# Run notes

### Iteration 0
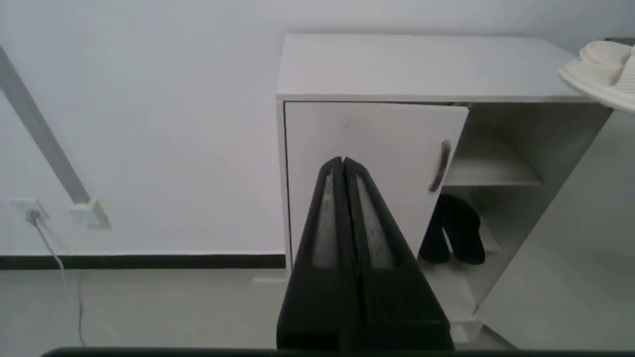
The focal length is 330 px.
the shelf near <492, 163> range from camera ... 671 millimetres
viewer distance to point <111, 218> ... 952 millimetres
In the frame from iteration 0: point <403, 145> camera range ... 457 millimetres

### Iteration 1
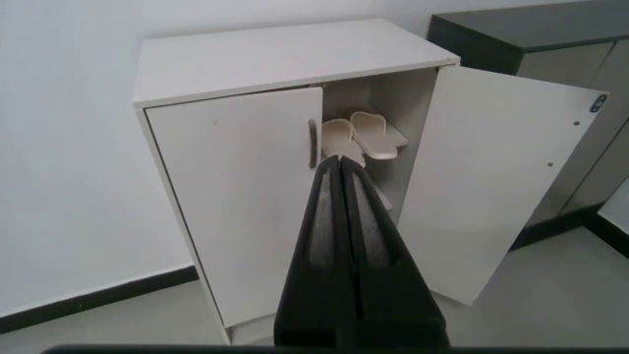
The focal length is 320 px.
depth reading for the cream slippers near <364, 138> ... 697 millimetres
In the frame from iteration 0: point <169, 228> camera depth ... 987 millimetres
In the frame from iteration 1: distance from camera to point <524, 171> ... 599 millimetres

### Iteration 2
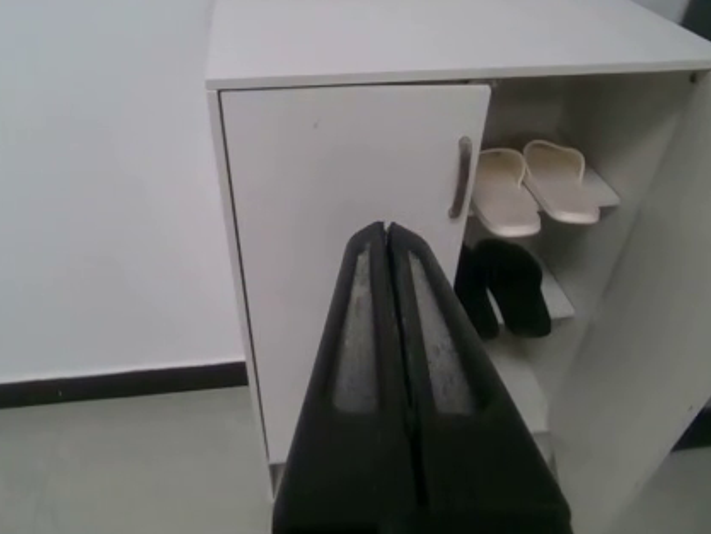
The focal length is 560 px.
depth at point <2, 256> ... 884 millimetres

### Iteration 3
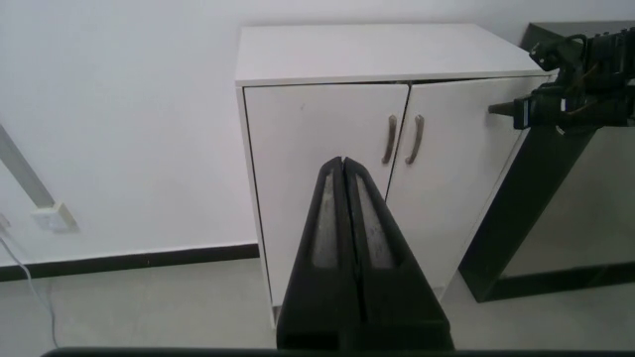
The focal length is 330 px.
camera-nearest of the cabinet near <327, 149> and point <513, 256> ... the cabinet near <327, 149>
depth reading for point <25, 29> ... 628 millimetres
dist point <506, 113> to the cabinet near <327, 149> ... 287 millimetres
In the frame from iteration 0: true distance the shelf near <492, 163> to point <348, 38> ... 389 millimetres
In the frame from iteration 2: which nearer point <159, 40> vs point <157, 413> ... point <159, 40>
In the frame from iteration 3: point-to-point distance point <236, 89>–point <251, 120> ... 51 millimetres
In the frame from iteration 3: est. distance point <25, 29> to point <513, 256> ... 1236 millimetres
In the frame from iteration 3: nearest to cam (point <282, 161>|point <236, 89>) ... point <236, 89>
